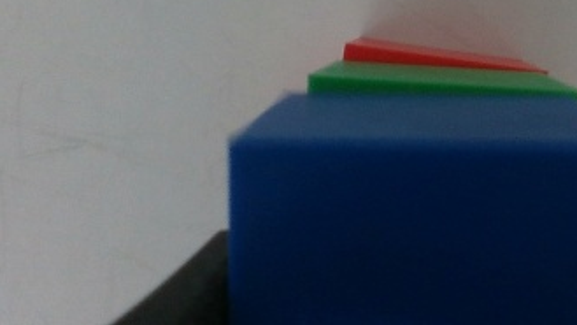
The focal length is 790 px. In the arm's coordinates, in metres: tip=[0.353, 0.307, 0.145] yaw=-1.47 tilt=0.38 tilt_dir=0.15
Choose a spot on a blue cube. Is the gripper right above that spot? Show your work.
Blue cube: at (441, 238)
Where the gripper would land: (426, 297)
Gap right in the image ≈ 0.002 m
Gap up in the image ≈ 0.012 m
Image right, in the arm's axes = (cos(yaw), sin(yaw)) = (cos(-1.47), sin(-1.47)) = (0.101, -0.995)
Image up, in the arm's axes = (-sin(yaw), cos(yaw)) = (0.995, 0.101)
Move = gap right × image right + gap up × image up = 0.002 × (0.101, -0.995) + 0.012 × (0.995, 0.101) = (0.012, -0.001) m
New position = tip + move = (0.353, 0.307) + (0.012, -0.001) = (0.365, 0.306) m
Distance to move = √(0.012² + (-0.001)²) = 0.012 m
Lined up (within 0.02 m)? 0.012 < 0.02, so yes
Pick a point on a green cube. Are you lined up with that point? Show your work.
Green cube: at (442, 83)
Where the gripper would land: (426, 297)
Gap right in the image ≈ 0.005 m
Gap up in the image ≈ 0.034 m
Image right, in the arm's axes = (cos(yaw), sin(yaw)) = (cos(-1.47), sin(-1.47)) = (0.101, -0.995)
Image up, in the arm's axes = (-sin(yaw), cos(yaw)) = (0.995, 0.101)
Move = gap right × image right + gap up × image up = 0.005 × (0.101, -0.995) + 0.034 × (0.995, 0.101) = (0.034, -0.002) m
New position = tip + move = (0.353, 0.307) + (0.034, -0.002) = (0.387, 0.305) m
Distance to move = √(0.034² + (-0.002)²) = 0.034 m
Lined up (within 0.02 m)? 0.034 ≥ 0.02, so no
